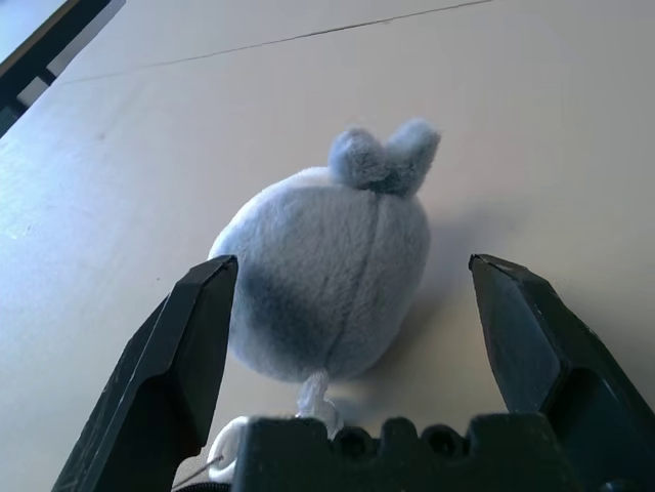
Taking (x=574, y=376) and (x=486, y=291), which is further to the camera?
(x=486, y=291)

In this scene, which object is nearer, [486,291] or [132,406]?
[132,406]

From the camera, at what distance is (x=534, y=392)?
3.28 inches

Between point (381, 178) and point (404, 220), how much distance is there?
16 millimetres

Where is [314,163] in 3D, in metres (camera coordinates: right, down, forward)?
(-0.005, -0.051, 0.251)

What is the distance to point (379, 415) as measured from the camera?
15.6 centimetres

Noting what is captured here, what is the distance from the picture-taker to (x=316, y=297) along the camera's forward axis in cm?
13.1

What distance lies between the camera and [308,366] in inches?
5.63

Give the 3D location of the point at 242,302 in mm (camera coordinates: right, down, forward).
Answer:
(-26, 19, 133)

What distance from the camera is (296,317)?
0.438ft

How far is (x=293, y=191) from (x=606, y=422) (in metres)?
0.098

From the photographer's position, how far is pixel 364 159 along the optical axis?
0.122 meters

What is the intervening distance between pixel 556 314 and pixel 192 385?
3.09 inches

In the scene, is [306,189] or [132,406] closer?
[132,406]

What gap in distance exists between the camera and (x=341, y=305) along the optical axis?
133 mm

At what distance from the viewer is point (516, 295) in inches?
3.79

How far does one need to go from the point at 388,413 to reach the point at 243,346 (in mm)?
62

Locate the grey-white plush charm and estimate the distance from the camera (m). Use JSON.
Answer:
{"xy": [328, 277], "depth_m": 0.130}
